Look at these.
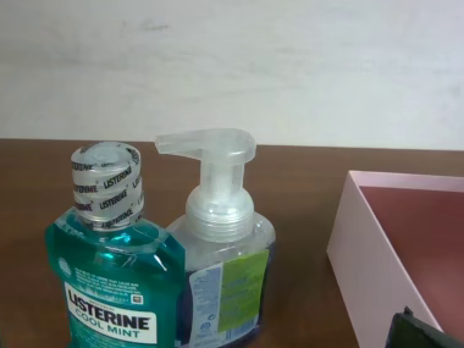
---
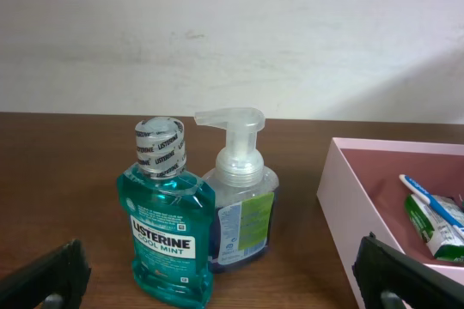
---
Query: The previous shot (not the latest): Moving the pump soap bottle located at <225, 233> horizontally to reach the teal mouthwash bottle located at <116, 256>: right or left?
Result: Left.
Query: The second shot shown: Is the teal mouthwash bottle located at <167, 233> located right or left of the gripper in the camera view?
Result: Left.
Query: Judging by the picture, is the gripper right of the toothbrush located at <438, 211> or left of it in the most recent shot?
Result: Left.
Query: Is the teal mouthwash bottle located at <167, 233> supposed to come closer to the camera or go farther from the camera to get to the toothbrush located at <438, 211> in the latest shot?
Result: Farther.
